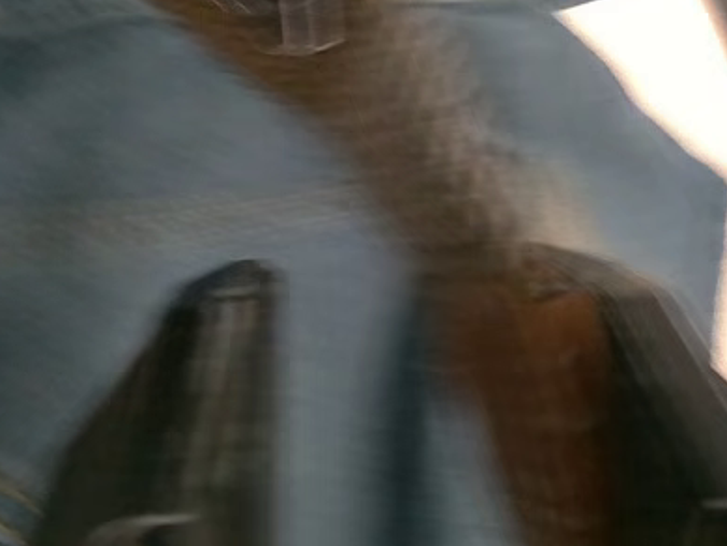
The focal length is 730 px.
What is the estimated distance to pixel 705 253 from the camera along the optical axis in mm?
386

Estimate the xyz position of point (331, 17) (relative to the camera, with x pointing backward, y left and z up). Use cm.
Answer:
(-9.1, 0.4, 3.3)

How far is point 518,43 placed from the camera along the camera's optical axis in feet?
1.003

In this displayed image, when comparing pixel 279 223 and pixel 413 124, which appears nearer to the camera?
pixel 413 124

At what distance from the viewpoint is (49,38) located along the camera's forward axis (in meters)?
0.174

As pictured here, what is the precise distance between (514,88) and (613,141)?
7.8 centimetres

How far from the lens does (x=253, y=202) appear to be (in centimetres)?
20.7

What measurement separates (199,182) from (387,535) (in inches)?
4.35

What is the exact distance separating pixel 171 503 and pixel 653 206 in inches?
13.64

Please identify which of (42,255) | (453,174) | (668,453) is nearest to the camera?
(668,453)

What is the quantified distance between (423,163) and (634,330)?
33 mm

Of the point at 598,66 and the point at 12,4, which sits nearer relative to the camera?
the point at 12,4

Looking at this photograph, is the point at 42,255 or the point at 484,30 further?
the point at 484,30

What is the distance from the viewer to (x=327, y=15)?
91mm

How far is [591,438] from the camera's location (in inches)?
2.91

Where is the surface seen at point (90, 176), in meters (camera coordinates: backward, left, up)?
(-0.177, 0.067, 0.024)

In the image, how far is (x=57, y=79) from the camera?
0.174 m

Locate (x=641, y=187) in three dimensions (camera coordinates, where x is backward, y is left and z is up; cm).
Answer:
(-35.9, -13.7, 4.2)

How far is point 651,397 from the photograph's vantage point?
66mm

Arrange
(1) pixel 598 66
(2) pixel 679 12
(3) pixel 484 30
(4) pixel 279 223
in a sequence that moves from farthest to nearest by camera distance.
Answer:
(2) pixel 679 12 > (1) pixel 598 66 > (3) pixel 484 30 > (4) pixel 279 223

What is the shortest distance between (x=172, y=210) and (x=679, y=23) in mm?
375

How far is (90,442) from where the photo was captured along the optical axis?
0.065m
